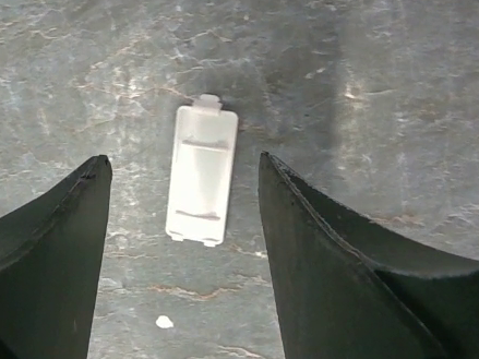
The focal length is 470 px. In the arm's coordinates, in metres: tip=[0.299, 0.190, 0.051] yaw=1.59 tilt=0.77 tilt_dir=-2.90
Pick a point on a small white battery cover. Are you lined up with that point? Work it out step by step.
Small white battery cover: pixel (207, 123)
Going straight down, the gripper lands at: (203, 141)
Error right in the image ~ 0.001 m
Error up in the image ~ 0.007 m
Image right, in the arm's axes = (cos(yaw), sin(yaw)) = (cos(1.59), sin(1.59)) = (-0.019, 1.000)
Image up, in the arm's axes = (-sin(yaw), cos(yaw)) = (-1.000, -0.019)
Move = error right * image right + error up * image up = 0.001 * (-0.019, 1.000) + 0.007 * (-1.000, -0.019) = (-0.007, 0.001) m
Target = tip + move = (0.299, 0.190) + (-0.007, 0.001) = (0.292, 0.191) m
Distance to move = sqrt((-0.007)**2 + 0.001**2) = 0.007 m
Lined up (within 0.02 m)? 0.007 < 0.02, so yes
